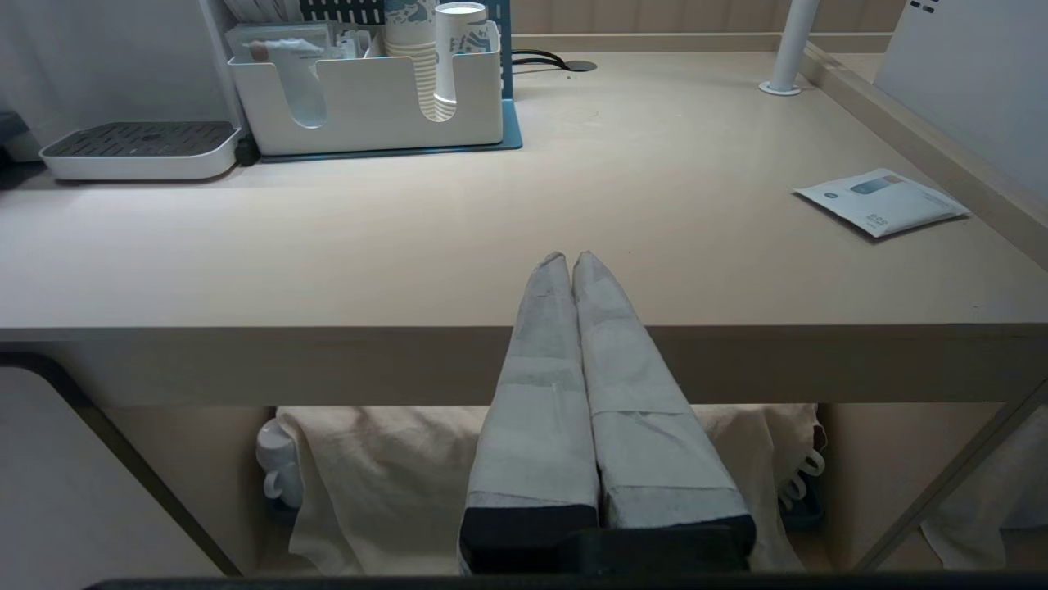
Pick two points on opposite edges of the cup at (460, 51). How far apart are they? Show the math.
Physical size ≈ 5.6 cm
Edges: (437, 51), (491, 51)
Size in the image = 491 - 437 = 54 px
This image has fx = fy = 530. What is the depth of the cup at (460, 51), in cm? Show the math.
Depth = focal length · physical size / size in the image = 530 · 5.6 / 54 = 55.0 cm
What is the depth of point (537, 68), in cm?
84.0
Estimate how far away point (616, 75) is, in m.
0.810
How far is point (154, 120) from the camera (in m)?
0.621
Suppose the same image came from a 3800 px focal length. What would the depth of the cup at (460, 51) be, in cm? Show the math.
Depth = focal length · physical size / size in the image = 3800 · 5.6 / 54 = 394.1 cm
